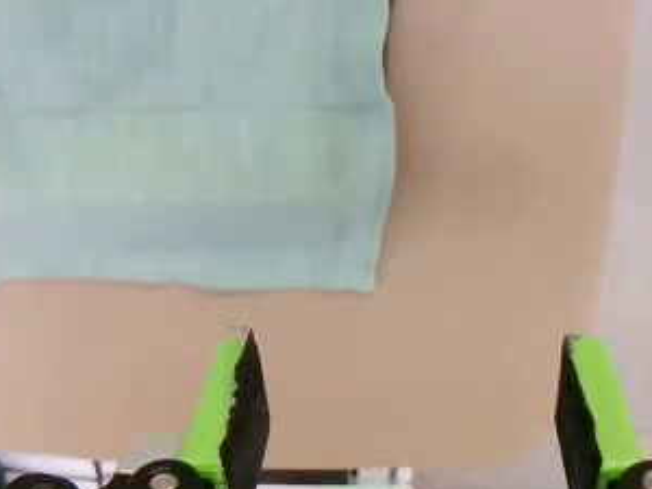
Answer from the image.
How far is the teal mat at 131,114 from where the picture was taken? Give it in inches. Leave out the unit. 13.9
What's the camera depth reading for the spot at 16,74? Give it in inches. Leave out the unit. 13.6
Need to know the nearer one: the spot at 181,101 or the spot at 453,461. spot at 181,101
